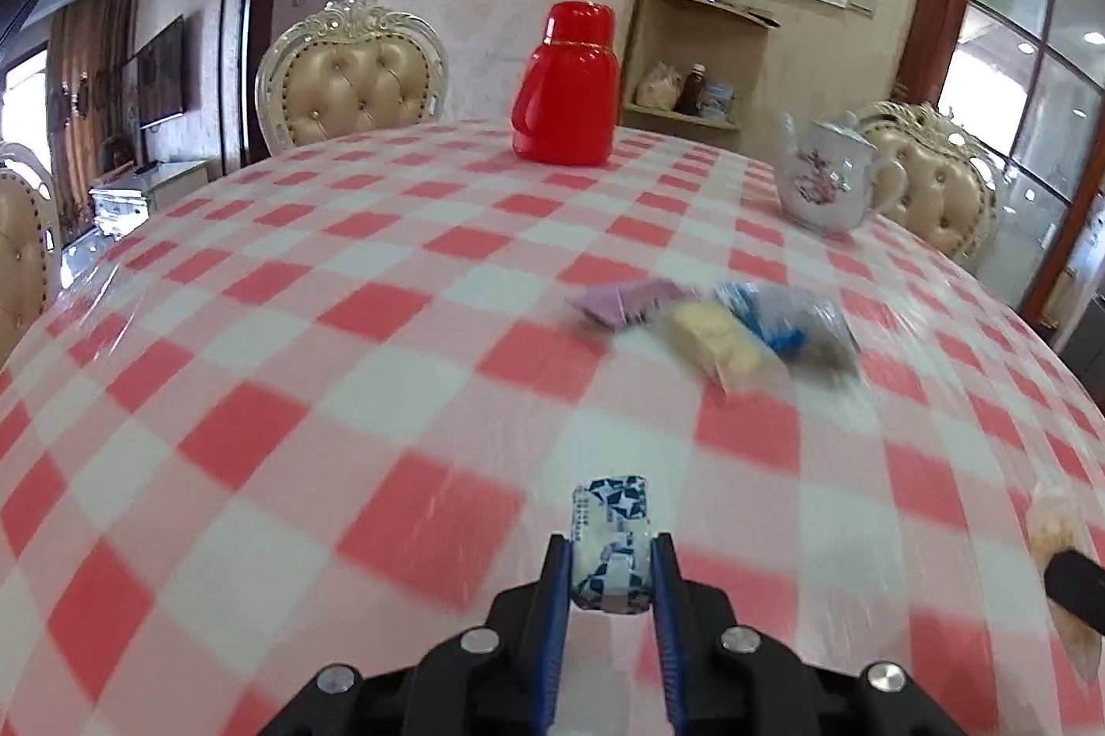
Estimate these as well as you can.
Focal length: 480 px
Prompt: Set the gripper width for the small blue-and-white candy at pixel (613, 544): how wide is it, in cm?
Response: Roughly 2.0 cm.

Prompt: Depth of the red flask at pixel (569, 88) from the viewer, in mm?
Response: Roughly 485 mm from the viewpoint.

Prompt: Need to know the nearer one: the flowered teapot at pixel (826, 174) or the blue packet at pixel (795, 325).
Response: The blue packet, it seems.

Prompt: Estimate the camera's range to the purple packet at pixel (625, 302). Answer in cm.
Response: Around 26.8 cm.

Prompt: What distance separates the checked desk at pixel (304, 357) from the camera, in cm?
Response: Maybe 21.6 cm.

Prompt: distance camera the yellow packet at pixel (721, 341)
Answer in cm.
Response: 25.5 cm or so.

